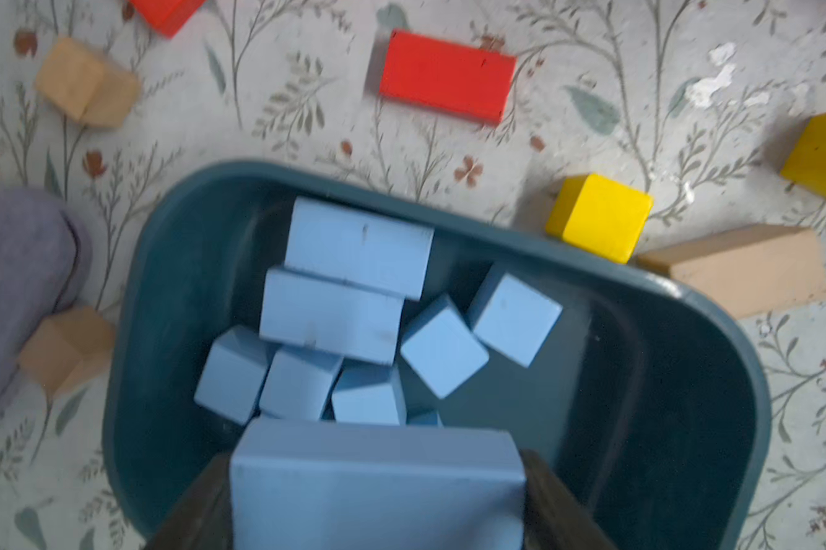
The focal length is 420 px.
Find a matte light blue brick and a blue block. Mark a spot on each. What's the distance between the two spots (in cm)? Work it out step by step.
Matte light blue brick: at (442, 350), depth ≈ 19.3 cm
Blue block: at (380, 510), depth ≈ 7.9 cm
Gap in the image plane ≈ 2.6 cm
Depth gap = 19.3 - 7.9 = 11.4 cm
Total distance = √(gap in the image plane² + depth gap²) = √(2.6² + 11.4²) = 11.7 cm
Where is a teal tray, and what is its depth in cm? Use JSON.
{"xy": [640, 401], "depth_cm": 20.3}
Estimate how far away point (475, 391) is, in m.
0.21
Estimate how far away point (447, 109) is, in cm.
19.6
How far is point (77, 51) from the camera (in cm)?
19.3
